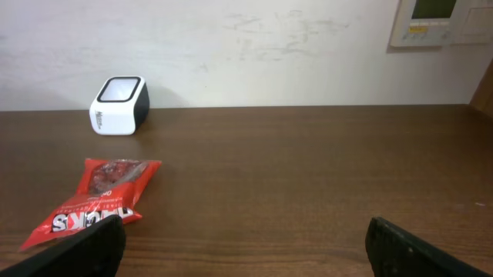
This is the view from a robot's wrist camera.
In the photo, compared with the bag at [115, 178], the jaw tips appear lower.
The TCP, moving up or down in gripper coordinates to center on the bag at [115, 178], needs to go 13 cm down.
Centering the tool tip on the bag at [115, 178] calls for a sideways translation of 18 cm to the left.
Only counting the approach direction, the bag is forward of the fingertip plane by 22 cm.
